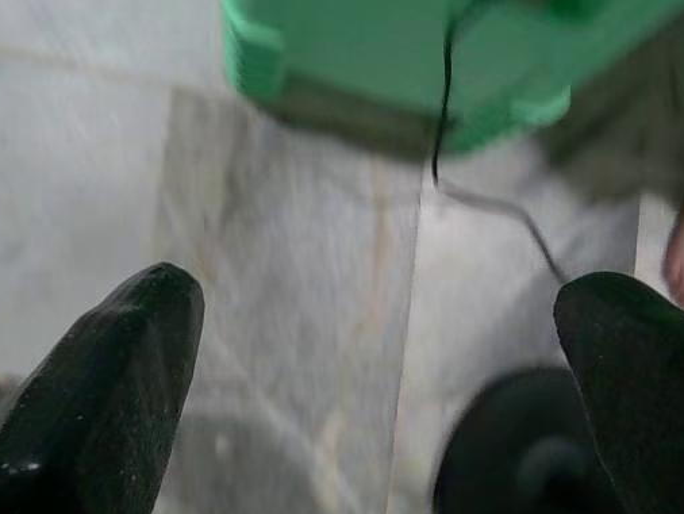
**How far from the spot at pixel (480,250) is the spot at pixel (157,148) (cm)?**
around 43.0 centimetres

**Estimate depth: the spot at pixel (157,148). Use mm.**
around 653 millimetres

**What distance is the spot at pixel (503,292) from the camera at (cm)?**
around 74.2 centimetres

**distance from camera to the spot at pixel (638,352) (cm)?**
around 8.0 centimetres

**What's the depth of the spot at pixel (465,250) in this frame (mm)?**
around 729 millimetres

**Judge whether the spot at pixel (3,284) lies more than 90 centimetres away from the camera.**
no

